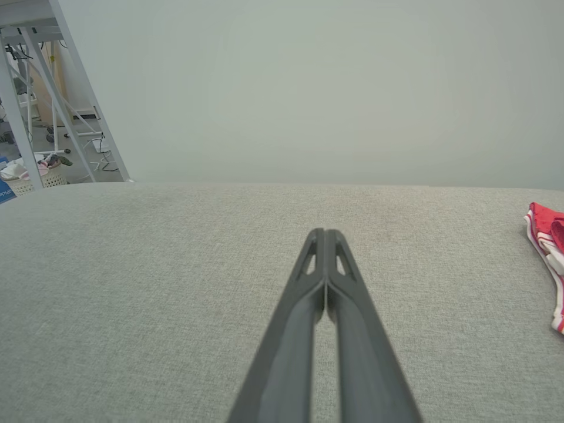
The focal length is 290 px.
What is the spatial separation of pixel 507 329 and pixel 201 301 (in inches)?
10.46

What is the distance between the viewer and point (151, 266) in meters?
0.333

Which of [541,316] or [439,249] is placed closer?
[541,316]

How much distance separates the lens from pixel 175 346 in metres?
0.246

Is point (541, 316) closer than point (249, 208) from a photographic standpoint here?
Yes

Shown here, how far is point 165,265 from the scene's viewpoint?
33.1cm

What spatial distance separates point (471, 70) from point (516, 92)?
98 mm

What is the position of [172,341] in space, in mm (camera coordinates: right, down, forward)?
(-91, 108, 251)

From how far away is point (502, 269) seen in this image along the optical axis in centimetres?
26.2

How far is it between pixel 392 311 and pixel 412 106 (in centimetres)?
47.2

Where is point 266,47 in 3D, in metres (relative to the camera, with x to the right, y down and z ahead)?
(-0.032, -0.336, 0.594)

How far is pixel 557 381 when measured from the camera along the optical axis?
6.81 inches

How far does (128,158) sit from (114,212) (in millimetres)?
495

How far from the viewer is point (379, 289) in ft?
0.854

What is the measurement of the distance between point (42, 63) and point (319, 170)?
141.6cm

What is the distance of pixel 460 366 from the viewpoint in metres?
0.194

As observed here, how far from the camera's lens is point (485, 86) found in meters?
0.503

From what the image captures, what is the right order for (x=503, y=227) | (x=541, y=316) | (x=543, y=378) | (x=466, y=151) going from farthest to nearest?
(x=466, y=151) → (x=503, y=227) → (x=541, y=316) → (x=543, y=378)

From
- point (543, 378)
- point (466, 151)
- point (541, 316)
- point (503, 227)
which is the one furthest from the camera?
point (466, 151)

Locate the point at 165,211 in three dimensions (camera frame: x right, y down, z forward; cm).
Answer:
(-17.0, 0.0, 44.4)

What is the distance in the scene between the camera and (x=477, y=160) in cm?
57.8

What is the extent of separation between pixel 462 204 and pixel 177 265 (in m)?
0.376

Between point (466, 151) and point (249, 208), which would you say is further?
point (466, 151)
